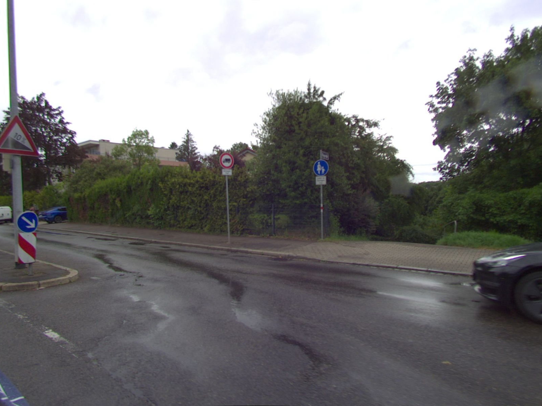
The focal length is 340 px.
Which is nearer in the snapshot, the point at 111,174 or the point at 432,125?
the point at 432,125

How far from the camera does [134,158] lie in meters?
44.3

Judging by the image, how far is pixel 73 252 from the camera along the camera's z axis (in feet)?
36.3

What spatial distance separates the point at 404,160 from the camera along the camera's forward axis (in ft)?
91.2

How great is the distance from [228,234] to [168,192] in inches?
194

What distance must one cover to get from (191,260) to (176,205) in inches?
118

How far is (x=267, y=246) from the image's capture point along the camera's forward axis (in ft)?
37.8

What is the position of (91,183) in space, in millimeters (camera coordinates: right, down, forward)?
(-14049, -1510, 25954)

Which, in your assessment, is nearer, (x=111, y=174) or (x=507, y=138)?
(x=507, y=138)

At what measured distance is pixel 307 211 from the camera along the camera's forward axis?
1616 centimetres

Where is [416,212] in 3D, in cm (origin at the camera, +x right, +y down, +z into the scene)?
(1185, 76, 2801)

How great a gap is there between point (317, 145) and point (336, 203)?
2732mm

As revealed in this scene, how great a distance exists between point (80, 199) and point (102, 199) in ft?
12.5

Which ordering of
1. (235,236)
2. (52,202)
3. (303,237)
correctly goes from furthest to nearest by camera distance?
1. (52,202)
2. (235,236)
3. (303,237)

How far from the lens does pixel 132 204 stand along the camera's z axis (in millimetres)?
20366

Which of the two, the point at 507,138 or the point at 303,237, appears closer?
the point at 303,237

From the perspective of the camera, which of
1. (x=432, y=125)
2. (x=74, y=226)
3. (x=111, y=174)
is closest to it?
(x=432, y=125)

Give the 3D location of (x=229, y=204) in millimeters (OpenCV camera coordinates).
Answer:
(-1824, 51, 14897)

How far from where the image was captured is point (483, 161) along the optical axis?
19.2 meters

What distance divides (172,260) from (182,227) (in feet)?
5.90

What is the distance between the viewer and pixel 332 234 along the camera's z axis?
1322cm

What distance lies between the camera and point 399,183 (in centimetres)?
2770

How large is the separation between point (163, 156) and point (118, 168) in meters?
33.6
